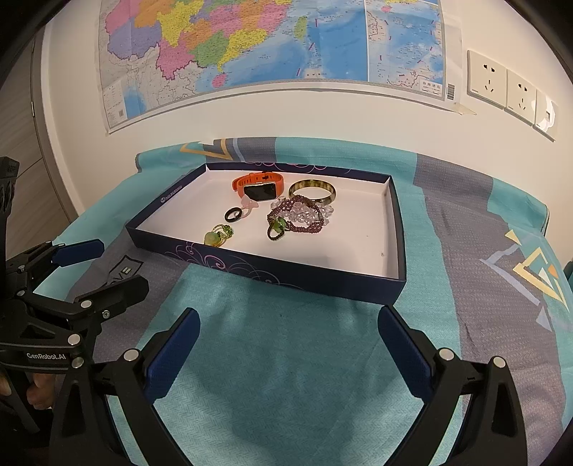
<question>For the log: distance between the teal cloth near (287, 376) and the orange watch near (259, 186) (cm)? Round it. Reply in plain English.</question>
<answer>Straight-line distance, the teal cloth near (287, 376) to the orange watch near (259, 186): 22 cm.</answer>
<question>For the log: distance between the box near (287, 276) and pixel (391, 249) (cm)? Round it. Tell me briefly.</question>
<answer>Straight-line distance, the box near (287, 276) to pixel (391, 249): 11 cm.</answer>
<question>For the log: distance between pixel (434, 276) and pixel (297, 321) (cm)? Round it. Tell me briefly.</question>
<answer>Straight-line distance, pixel (434, 276) to pixel (297, 321): 13 cm.</answer>
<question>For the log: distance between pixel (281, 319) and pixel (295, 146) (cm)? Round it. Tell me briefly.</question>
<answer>Straight-line distance, pixel (281, 319) to pixel (295, 146): 31 cm.</answer>
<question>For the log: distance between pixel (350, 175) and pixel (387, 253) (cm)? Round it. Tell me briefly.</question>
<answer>Straight-line distance, pixel (350, 175) to pixel (387, 253): 13 cm.</answer>
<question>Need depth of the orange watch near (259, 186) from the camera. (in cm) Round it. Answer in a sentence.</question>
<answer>Relative to the camera, the orange watch near (259, 186) sits at a depth of 27 cm.</answer>
